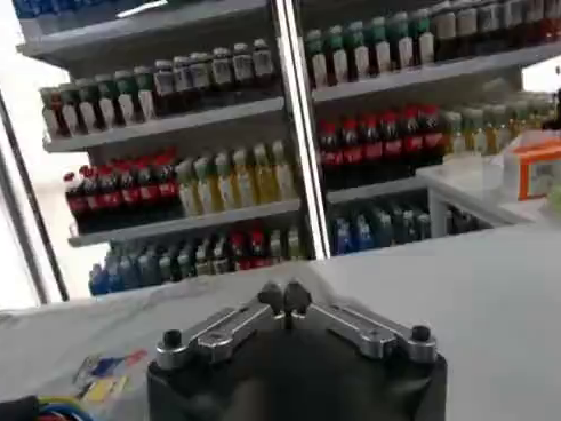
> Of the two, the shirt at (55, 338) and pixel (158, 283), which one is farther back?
Pixel (158, 283)
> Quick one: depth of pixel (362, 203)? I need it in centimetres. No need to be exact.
157 centimetres
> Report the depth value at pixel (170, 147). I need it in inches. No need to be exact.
65 inches
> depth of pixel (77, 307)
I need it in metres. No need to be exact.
0.60 metres
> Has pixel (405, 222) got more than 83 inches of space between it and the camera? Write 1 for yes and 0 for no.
0
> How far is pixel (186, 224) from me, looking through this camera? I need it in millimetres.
1389 millimetres
